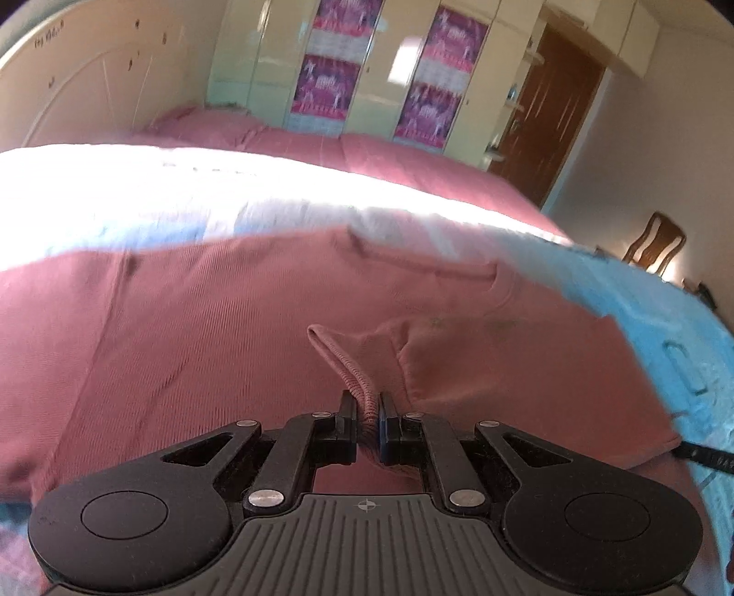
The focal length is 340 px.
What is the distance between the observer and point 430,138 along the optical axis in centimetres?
228.3

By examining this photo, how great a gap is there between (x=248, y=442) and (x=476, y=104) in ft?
9.07

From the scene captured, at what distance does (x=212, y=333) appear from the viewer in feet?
0.65

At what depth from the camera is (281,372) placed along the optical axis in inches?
7.63

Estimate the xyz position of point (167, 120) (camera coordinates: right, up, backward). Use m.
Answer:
(-0.903, 0.915, -1.168)

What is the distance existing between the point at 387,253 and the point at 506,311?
0.12m

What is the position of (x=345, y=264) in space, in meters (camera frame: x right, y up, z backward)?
(-0.019, 0.049, -0.281)

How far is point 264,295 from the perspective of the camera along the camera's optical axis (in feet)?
0.76

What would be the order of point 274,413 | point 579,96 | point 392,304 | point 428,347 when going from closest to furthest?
point 274,413 → point 428,347 → point 392,304 → point 579,96

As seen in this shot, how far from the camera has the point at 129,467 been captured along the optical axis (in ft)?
0.20

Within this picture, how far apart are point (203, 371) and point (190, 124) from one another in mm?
1556

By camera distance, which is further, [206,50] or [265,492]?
[206,50]

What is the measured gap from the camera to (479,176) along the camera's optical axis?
168.0 centimetres

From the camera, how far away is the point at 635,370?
0.30 m

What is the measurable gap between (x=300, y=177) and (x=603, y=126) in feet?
11.90

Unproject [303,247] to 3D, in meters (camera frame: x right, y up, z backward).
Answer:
(-0.054, 0.063, -0.280)

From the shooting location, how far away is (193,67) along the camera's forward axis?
130.7 centimetres

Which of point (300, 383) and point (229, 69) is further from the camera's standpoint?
point (229, 69)

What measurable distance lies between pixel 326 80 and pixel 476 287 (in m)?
2.23

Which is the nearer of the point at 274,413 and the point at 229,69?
the point at 274,413

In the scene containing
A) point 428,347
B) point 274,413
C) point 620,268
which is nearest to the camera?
point 274,413

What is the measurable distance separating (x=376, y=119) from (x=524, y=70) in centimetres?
152.2

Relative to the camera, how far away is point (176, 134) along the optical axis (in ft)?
3.53
